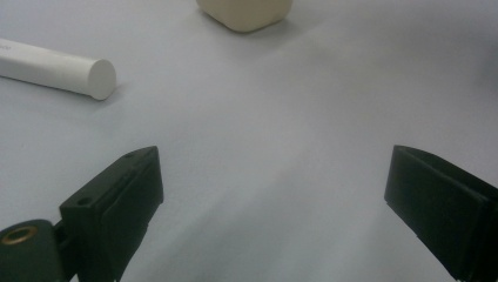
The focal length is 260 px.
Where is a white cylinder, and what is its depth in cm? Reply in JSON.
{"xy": [56, 69], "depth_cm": 15.8}
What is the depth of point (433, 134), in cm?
18.5
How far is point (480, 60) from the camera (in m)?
0.261
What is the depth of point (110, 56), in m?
0.202
